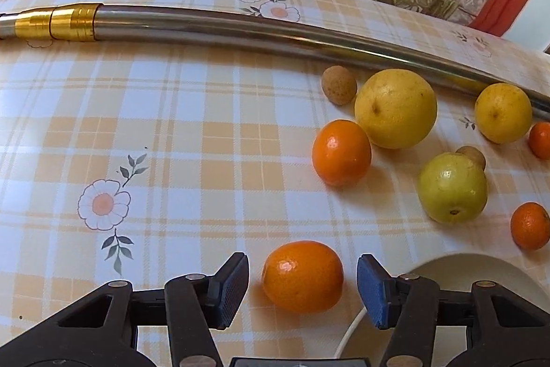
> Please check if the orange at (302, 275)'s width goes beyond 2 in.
Nope
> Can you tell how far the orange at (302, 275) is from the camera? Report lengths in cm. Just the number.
15.3
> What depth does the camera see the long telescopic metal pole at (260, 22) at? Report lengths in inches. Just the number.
9.7
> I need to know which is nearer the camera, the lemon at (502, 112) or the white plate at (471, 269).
white plate
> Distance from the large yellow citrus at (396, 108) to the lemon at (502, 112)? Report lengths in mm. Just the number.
123
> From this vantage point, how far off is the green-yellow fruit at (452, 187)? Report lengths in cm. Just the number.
19.9
